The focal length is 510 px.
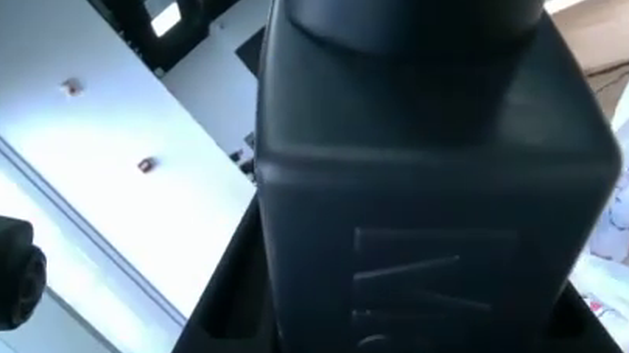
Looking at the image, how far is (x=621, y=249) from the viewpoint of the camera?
438mm

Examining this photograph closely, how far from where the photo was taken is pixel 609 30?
83.0 cm

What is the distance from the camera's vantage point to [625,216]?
44.9cm

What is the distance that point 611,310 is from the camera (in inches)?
14.03
